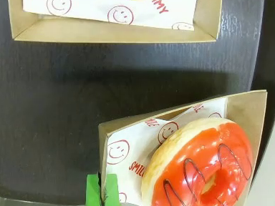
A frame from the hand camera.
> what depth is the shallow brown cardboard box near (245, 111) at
20 cm
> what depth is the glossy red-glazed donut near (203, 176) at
17 cm
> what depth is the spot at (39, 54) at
19 cm
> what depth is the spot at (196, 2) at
18 cm
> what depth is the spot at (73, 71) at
20 cm
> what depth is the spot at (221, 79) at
21 cm
